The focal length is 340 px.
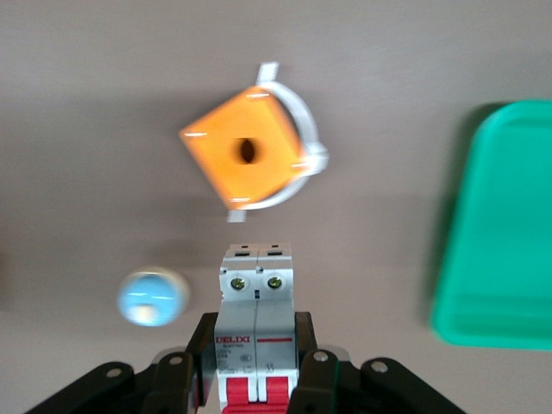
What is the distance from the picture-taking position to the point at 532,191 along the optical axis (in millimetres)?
340

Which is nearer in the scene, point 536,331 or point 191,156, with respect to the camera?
point 191,156

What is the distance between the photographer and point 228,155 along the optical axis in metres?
0.265

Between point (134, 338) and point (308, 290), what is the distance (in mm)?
218

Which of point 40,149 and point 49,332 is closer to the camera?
point 40,149

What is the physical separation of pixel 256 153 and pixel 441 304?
0.841ft

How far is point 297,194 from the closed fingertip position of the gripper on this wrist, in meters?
0.195

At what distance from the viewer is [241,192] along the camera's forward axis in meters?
0.276

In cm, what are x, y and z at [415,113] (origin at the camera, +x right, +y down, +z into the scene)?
(13.0, -9.0, 31.5)

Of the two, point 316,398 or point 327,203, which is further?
point 327,203

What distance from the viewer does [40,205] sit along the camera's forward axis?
1.129 ft

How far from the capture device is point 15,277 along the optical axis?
37.2cm

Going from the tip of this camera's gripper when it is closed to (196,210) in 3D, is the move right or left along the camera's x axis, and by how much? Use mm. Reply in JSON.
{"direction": "left", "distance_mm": 74}

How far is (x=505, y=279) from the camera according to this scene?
1.229 ft

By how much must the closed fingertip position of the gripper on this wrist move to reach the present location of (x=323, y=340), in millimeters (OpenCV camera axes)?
(66, 100, 238)

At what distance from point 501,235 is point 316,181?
0.688 feet

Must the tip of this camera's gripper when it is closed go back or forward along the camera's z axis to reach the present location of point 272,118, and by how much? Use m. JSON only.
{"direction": "forward", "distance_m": 0.092}

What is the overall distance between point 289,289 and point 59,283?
333 millimetres

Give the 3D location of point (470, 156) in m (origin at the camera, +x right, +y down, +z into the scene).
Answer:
(0.178, -0.048, 0.307)

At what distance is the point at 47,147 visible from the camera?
12.78 inches

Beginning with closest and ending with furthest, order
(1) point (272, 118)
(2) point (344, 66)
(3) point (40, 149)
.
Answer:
(1) point (272, 118), (2) point (344, 66), (3) point (40, 149)

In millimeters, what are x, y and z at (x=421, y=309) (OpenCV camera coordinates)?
(167, 118, 387)

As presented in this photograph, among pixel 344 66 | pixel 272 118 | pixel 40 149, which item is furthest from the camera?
pixel 40 149

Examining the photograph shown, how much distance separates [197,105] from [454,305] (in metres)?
0.358

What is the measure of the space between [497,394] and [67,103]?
60.4 centimetres

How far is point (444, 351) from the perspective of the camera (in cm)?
40.8

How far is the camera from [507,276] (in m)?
0.373
